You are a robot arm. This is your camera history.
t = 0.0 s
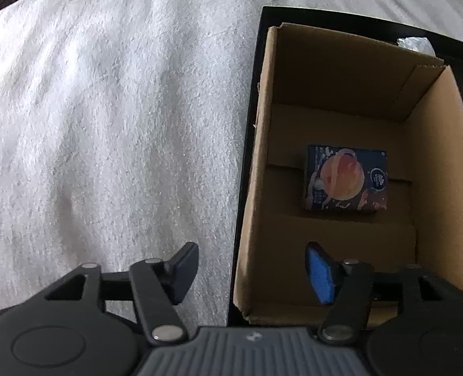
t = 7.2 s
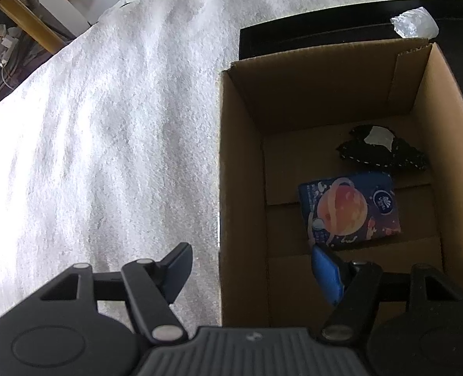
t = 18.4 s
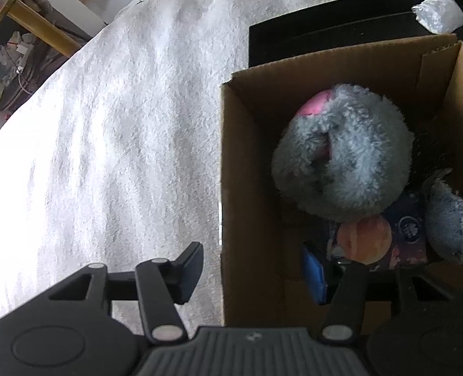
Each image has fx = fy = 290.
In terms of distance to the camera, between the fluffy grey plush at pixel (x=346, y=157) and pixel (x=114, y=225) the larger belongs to pixel (x=114, y=225).
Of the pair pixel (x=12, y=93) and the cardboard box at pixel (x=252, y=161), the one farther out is pixel (x=12, y=93).
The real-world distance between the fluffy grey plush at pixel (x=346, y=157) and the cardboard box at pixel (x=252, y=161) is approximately 6.6 cm.
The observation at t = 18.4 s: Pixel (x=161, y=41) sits 40.9 cm from the camera.
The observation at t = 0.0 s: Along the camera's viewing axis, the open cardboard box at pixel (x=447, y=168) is 17.2 cm out.
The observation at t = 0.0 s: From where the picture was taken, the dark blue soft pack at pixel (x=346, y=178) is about 21.1 cm away.
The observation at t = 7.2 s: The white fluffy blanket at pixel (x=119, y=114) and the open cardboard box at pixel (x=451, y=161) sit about 38.5 cm from each other.
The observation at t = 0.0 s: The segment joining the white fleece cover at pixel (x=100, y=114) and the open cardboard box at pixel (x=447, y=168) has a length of 33.9 cm.
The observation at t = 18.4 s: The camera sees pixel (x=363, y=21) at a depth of 23.4 cm.
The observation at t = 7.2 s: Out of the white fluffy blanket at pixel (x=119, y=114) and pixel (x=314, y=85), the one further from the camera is the white fluffy blanket at pixel (x=119, y=114).
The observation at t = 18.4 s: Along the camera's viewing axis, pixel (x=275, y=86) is 16.9 cm out.
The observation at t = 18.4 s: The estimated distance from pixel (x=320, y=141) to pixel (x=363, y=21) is 19.1 cm.
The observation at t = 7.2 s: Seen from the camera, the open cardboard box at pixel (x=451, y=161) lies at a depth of 14.7 cm.
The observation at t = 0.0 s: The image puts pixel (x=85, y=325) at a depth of 5.9 cm.
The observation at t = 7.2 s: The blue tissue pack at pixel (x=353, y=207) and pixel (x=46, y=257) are 39.0 cm apart.
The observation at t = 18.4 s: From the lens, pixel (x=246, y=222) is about 16.2 cm away.
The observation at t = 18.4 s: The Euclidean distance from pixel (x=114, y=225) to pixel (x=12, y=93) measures 126.1 cm.
